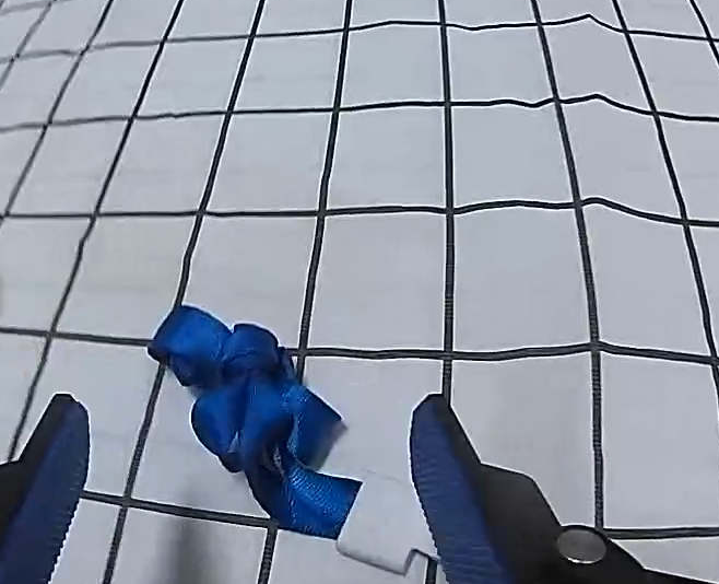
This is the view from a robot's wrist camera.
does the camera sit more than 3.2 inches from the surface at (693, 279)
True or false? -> true
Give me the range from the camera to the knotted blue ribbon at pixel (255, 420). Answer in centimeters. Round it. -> Depth: 15 centimeters.
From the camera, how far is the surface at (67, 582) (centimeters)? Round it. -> Maybe 15 centimeters.
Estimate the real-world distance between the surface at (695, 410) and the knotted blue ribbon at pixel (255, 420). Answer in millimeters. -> Roughly 113 millimeters in a straight line.
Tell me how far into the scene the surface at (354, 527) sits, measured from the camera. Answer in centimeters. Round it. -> Depth: 15 centimeters.
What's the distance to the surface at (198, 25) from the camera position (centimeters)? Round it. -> The camera is 27 centimeters from the surface at (198, 25).
